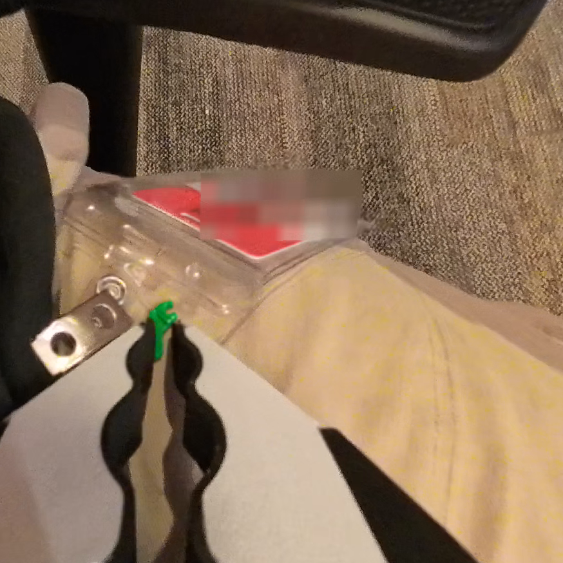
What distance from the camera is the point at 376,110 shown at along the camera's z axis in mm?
1057

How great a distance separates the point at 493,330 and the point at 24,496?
6.28 inches

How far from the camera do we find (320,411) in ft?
0.47

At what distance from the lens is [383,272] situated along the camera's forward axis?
183 millimetres

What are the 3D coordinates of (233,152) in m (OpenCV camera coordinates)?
(-0.099, -0.227, 1.001)

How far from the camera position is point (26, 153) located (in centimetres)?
13.9

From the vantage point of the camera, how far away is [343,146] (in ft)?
3.34

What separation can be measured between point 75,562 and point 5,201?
10.3cm

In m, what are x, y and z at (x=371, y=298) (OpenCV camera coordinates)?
(0.025, 0.007, 0.171)

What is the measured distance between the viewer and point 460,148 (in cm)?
102.3

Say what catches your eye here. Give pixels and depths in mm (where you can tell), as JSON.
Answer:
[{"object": "black chair armrest", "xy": [417, 20], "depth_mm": 164}, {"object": "metal clip", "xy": [75, 337], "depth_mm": 123}, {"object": "clear plastic badge holder", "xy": [149, 248]}]

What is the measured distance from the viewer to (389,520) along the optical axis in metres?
0.08

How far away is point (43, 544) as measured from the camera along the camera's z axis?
61mm
